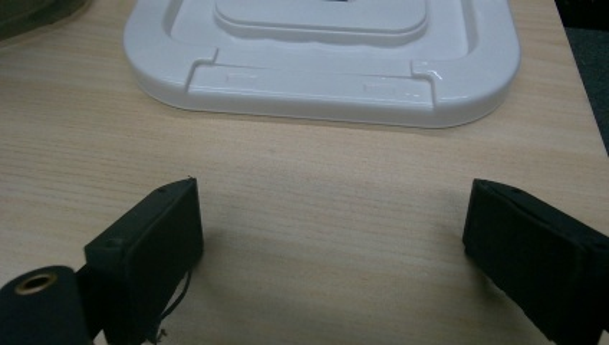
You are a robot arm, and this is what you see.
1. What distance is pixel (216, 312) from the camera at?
9.4 cm.
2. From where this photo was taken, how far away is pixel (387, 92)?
11.9 cm.
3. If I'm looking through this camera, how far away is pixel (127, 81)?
14.0 cm.
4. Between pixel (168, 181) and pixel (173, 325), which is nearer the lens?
Pixel (173, 325).
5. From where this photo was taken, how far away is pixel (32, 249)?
10.4 cm.
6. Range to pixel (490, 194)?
7.7 cm.
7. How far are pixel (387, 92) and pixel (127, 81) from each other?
11.4 cm.
